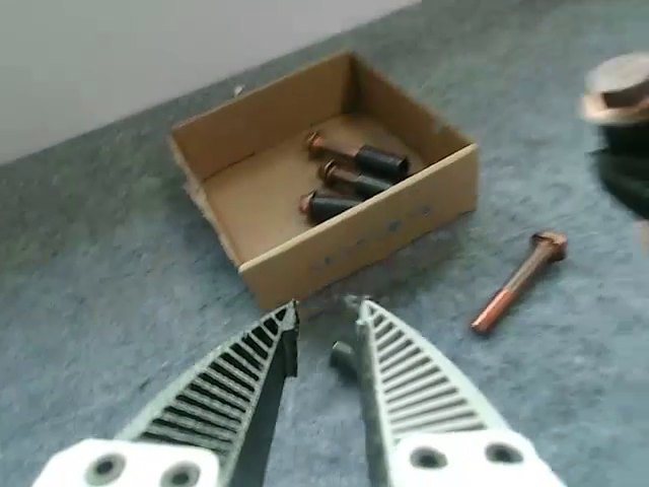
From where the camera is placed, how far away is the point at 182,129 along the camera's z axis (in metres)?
0.326

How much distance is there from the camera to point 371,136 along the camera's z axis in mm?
355

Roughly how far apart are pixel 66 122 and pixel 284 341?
42.0cm

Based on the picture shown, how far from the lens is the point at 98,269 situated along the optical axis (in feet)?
1.086

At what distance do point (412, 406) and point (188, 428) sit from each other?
0.137ft

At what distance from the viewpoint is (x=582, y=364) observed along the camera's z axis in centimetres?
21.8

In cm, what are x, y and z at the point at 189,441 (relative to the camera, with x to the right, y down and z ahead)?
(-2.4, 3.5, 8.1)

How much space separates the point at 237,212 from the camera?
33.2 centimetres

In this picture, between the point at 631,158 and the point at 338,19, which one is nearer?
the point at 631,158

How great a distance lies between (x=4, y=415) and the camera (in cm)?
27.2

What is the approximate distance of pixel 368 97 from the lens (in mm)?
361

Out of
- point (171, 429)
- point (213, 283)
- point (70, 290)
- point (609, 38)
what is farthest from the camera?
point (609, 38)

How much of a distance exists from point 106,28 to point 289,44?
166mm

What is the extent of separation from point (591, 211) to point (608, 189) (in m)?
0.175

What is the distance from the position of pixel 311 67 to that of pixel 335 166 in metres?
0.081

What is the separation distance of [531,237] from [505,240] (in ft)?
0.054

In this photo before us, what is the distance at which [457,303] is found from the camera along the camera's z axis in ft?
0.827

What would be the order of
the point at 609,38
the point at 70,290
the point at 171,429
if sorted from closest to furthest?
the point at 171,429
the point at 70,290
the point at 609,38

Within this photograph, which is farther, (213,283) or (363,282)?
(213,283)

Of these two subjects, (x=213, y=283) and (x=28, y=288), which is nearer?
(x=213, y=283)

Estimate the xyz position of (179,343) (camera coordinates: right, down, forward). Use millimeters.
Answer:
(-87, 60, 276)

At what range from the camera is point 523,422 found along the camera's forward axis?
0.208 m

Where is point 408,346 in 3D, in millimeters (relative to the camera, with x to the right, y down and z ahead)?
(19, 23, 102)
